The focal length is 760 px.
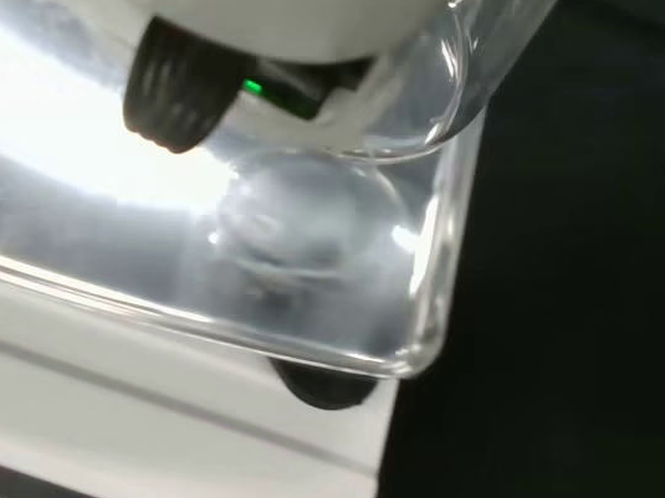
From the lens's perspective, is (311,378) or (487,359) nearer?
(311,378)

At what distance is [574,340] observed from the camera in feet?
0.876

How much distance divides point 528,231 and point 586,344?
0.048m

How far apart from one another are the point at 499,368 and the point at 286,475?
0.109m

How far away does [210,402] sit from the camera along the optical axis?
172 millimetres

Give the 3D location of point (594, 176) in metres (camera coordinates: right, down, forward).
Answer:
(0.109, -0.030, 0.313)

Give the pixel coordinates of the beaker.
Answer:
(320, 216)

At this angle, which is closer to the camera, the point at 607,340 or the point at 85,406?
the point at 85,406

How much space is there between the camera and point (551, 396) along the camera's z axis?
0.830ft

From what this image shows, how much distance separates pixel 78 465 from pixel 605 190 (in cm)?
23.3

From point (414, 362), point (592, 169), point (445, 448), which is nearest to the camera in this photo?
point (414, 362)

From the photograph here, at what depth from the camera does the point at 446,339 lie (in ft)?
0.836

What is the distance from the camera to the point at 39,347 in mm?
170

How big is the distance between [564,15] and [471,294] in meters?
0.179

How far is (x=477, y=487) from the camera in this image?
0.755 ft

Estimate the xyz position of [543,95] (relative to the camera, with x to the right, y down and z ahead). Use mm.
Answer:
(94, -68, 333)

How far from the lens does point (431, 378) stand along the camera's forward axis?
0.246 meters

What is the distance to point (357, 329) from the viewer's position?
16.7cm
